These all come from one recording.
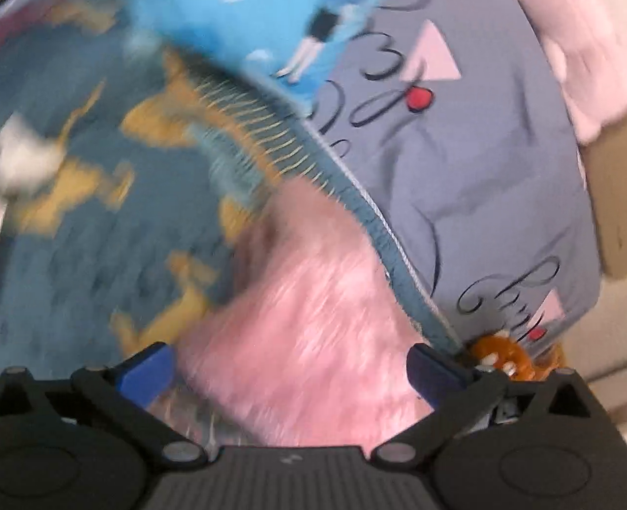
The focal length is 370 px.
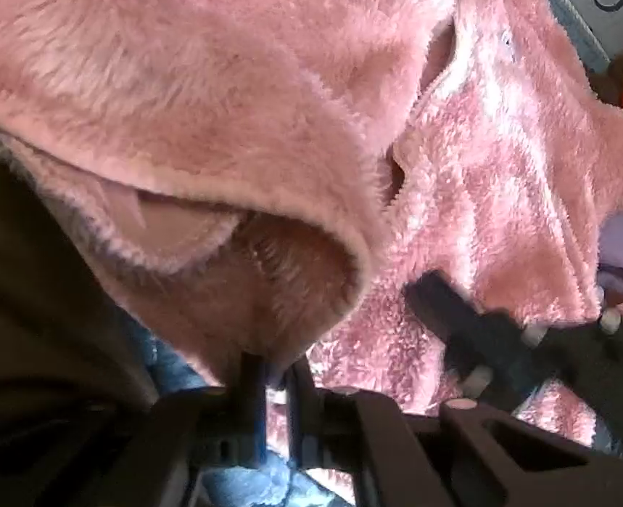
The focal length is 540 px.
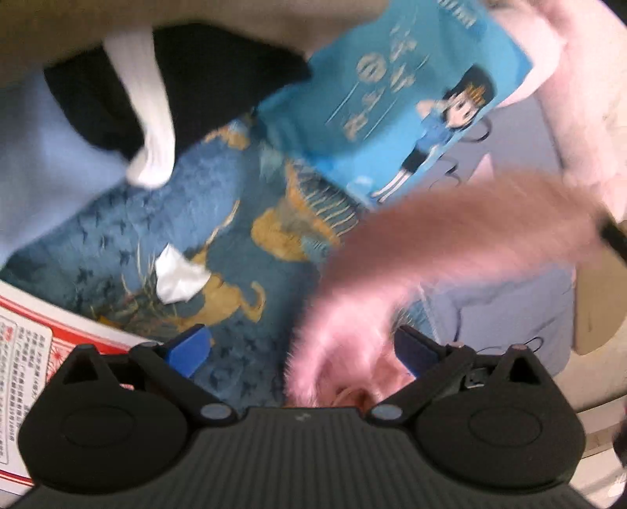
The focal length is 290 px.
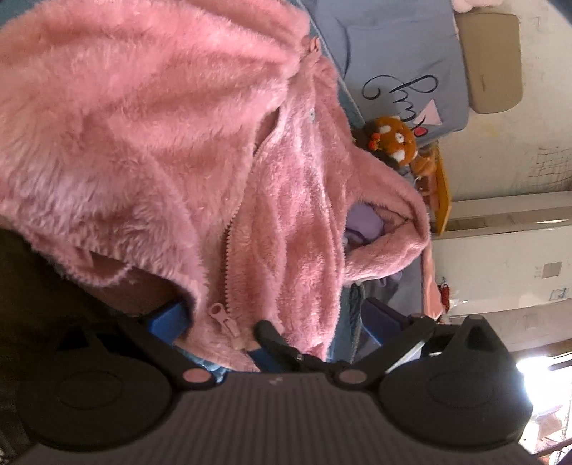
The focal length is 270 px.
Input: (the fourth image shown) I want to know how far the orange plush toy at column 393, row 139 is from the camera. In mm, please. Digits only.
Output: 626
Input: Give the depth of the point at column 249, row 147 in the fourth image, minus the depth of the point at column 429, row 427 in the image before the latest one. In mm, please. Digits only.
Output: 167
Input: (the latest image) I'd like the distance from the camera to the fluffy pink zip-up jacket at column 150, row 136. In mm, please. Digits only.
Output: 126
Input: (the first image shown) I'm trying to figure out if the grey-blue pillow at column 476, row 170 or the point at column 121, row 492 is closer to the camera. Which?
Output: point at column 121, row 492
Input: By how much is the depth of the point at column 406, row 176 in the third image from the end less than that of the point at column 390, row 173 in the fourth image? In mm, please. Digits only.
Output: 199
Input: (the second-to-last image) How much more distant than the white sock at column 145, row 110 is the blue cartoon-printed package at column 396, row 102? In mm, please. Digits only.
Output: 180
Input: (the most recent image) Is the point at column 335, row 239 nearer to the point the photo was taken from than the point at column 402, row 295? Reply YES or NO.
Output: YES.
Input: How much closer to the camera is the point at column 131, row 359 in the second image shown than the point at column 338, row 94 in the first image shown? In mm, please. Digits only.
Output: 355
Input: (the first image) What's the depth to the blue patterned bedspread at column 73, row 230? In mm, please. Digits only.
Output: 183
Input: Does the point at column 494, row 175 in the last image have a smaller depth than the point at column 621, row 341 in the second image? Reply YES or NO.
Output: NO.
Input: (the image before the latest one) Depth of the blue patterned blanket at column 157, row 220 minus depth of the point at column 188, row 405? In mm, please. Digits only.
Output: 143
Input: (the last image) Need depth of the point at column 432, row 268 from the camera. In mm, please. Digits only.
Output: 687
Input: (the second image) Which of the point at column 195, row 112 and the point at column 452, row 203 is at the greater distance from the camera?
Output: point at column 452, row 203
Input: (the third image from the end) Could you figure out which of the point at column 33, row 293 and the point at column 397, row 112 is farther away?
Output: point at column 397, row 112
